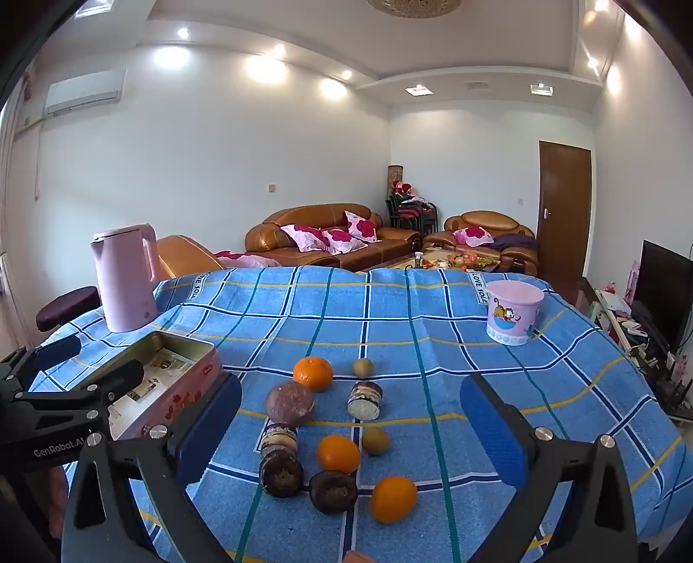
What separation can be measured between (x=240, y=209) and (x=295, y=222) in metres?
0.60

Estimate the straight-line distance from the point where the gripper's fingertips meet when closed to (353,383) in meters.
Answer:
0.20

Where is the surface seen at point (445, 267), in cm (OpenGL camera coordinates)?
(69.6, 22.5, -183.7)

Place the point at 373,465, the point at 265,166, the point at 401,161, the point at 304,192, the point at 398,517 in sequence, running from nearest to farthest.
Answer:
the point at 398,517 < the point at 373,465 < the point at 265,166 < the point at 304,192 < the point at 401,161

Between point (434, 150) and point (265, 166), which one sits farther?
point (434, 150)

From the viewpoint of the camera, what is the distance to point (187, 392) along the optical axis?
0.806ft

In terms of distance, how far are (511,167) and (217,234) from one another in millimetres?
4038

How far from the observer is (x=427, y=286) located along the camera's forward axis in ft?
1.65

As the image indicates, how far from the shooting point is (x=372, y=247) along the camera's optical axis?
2855mm

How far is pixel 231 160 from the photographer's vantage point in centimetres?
221.5

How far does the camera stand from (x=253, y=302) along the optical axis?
1.658 ft

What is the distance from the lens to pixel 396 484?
15.6cm

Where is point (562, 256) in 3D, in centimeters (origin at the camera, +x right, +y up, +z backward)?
(318.1, 62.5, -299.0)

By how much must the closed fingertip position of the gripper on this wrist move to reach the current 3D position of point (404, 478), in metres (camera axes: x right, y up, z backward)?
(0.040, -0.099, -0.034)

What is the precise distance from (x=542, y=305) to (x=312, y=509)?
470 millimetres

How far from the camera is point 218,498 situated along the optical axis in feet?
0.51

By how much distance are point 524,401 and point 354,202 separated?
3803 millimetres

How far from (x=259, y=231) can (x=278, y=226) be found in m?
0.20

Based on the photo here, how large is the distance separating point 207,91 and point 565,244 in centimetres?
490.8

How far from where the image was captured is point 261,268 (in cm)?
56.0

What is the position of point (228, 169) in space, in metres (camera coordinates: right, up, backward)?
(-1.196, 1.274, -2.220)

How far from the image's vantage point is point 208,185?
2.10 metres

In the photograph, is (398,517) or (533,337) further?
(533,337)

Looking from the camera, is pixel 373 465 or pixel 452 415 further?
pixel 452 415

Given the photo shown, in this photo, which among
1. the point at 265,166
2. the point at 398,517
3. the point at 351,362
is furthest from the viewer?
the point at 265,166

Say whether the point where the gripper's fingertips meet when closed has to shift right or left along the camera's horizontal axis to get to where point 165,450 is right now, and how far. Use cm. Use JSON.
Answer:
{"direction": "left", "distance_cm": 5.5}

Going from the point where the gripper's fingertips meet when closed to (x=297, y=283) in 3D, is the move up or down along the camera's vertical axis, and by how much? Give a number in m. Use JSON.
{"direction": "up", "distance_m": 0.067}
